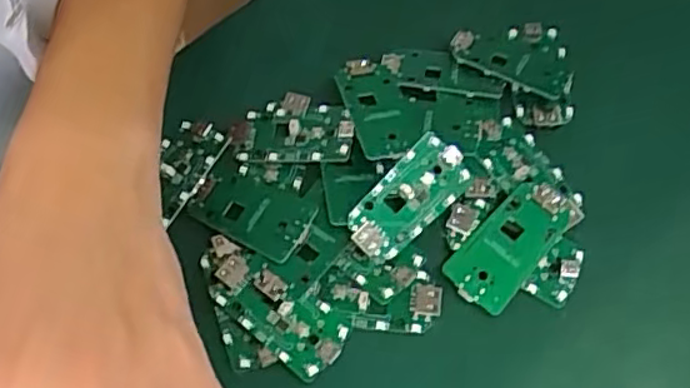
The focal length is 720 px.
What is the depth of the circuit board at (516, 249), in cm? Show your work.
Edges: (554, 188), (463, 299)
True size ≈ 6.5 cm
Size in pixels = √((554 - 463)² + (299 - 188)²) = 144 px
Depth = focal length · true size / size in pixels = 720 · 6.5 / 144 = 32.5 cm
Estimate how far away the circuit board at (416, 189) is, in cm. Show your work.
Edges: (358, 248), (458, 148)
True size ≈ 6.5 cm
Size in pixels = √((458 - 358)² + (248 - 148)²) = 141 px
Depth = focal length · true size / size in pixels = 720 · 6.5 / 141 = 33.2 cm
